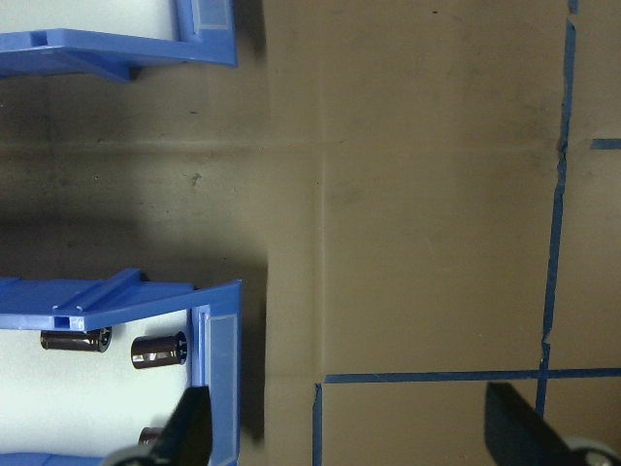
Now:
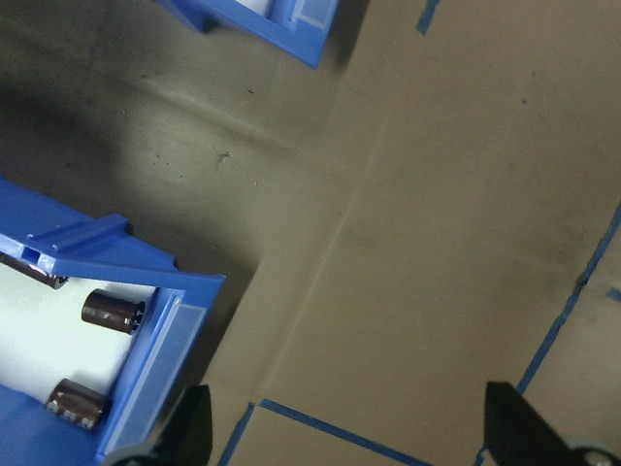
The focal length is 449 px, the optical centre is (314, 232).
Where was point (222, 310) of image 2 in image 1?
[254, 312]
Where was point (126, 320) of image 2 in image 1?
[172, 353]
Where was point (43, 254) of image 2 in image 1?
[71, 317]
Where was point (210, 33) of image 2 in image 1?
[138, 78]
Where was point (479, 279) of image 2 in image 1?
[468, 185]
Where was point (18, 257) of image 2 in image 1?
[53, 329]
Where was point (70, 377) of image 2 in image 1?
[149, 424]
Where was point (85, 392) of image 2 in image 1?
hidden
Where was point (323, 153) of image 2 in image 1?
[279, 137]
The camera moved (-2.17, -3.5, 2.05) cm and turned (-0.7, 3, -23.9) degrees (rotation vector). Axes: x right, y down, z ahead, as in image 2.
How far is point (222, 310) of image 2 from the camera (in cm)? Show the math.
In image 1: (254, 312)
Lens distortion: small
With the camera's turn undone = (254, 312) rotated by (0.7, -3, 23.9) degrees = (204, 271)
Parallax in y = 271 - 310 = -39 px
Pixels from centre = 271 - 232 = 39 px
Depth = (focal length * move down - pixels from centre * move ahead) / parallax = (449 * (-3.5) - 39 * 2.05) / (-39) = (-1571.5 - 79.95) / (-39) = -1651.45 / (-39) = 42.3 cm
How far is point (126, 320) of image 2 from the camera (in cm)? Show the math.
In image 1: (172, 353)
Lens distortion: small
With the camera's turn undone = (172, 353) rotated by (0.7, -3, 23.9) degrees = (110, 276)
Parallax in y = 276 - 320 = -44 px
Pixels from centre = 276 - 232 = 44 px
Depth = (focal length * move down - pixels from centre * move ahead) / parallax = (449 * (-3.5) - 44 * 2.05) / (-44) = (-1571.5 - 90.2) / (-44) = -1661.7 / (-44) = 37.8 cm
